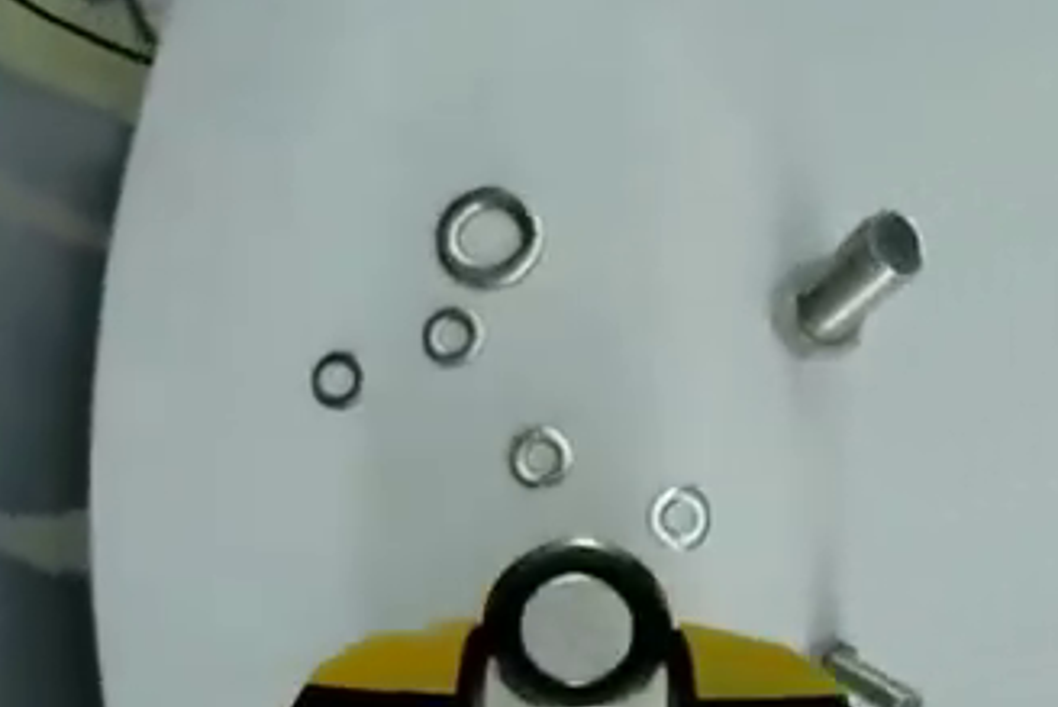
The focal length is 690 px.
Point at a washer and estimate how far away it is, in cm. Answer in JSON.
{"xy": [479, 272], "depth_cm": 22.5}
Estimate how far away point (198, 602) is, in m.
0.204
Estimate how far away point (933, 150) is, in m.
0.232
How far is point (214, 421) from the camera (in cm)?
21.9
